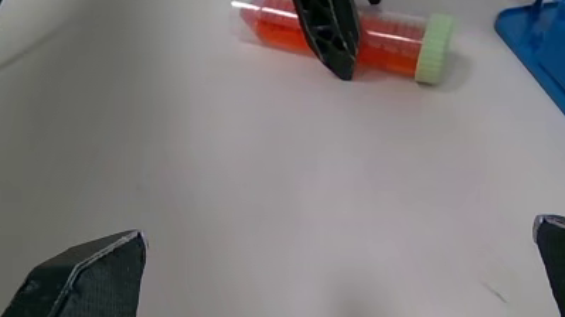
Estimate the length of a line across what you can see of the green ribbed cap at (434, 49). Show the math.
Actual span ≈ 3.7 cm
Opposite edges: (426, 84), (443, 14)
Span in the image = √((443 - 426)² + (84 - 14)²) = 72 px
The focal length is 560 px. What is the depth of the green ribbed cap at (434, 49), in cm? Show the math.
Depth = focal length × actual span / span in the image = 560 × 3.7 / 72 = 28.8 cm
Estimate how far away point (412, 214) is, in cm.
23.0
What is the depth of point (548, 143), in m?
0.263
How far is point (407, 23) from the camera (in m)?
0.288
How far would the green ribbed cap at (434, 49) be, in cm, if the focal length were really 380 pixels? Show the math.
Depth = focal length × actual span / span in the image = 380 × 3.7 / 72 = 19.5 cm
